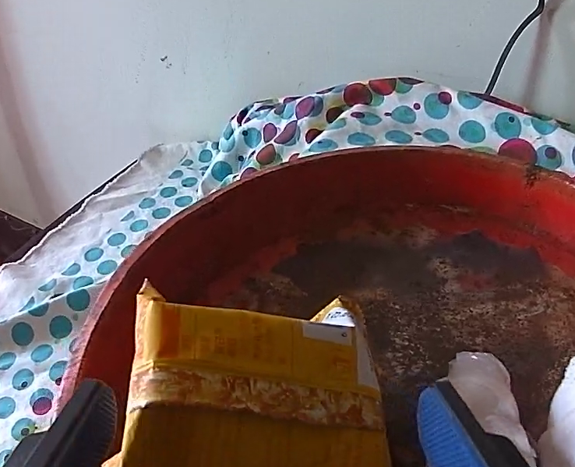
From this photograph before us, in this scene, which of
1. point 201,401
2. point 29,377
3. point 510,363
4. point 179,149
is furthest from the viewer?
point 179,149

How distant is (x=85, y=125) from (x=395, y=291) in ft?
2.482

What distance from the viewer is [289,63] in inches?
21.84

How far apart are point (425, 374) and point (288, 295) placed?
0.279 ft

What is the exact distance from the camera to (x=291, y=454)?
5.29 inches

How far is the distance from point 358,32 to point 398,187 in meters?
0.260

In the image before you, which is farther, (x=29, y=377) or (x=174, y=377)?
(x=29, y=377)

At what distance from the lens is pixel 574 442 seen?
12.7cm

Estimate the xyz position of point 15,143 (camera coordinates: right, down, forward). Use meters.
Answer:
(-0.649, -0.224, 1.007)

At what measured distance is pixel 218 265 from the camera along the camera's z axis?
270 millimetres

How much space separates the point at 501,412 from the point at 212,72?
0.574 metres

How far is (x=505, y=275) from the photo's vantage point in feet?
0.852

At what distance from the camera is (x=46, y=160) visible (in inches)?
38.21

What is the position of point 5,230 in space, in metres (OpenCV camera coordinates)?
(-0.849, -0.017, 1.267)

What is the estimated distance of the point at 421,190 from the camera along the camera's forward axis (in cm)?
31.3

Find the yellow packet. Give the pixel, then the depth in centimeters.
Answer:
(251, 440), 13.0 centimeters

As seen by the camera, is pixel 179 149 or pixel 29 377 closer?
pixel 29 377

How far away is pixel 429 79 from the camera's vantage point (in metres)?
0.480
